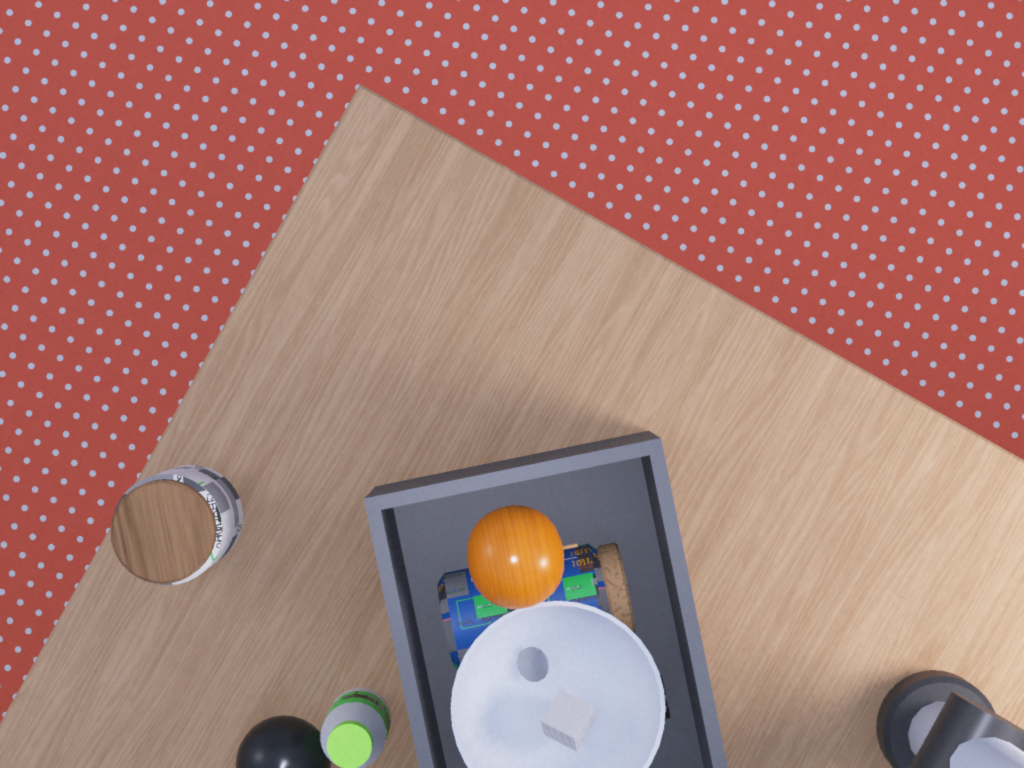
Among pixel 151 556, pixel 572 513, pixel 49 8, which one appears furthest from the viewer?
pixel 49 8

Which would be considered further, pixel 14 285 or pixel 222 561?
pixel 14 285

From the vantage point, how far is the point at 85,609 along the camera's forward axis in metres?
1.489

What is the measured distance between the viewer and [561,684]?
142.1 centimetres

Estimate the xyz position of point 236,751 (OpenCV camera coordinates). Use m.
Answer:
(-0.198, 0.264, 1.491)

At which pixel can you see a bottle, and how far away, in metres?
[356, 728], 1.386 metres

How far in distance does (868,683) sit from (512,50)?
1.047 metres

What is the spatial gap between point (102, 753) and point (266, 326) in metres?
0.329

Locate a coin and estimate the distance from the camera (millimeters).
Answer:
[533,664], 1412 millimeters

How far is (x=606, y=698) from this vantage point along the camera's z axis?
142.0 centimetres

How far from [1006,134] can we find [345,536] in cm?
113.9

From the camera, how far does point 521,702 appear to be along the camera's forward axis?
142.0cm

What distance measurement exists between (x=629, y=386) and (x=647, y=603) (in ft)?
0.512

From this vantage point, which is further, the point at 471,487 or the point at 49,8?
the point at 49,8

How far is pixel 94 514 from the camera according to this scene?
7.637 ft

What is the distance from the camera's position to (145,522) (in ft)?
4.448

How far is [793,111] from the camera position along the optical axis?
7.612ft

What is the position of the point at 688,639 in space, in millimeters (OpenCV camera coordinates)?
(117, 169, 1369)

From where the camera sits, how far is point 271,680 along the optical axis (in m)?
1.490
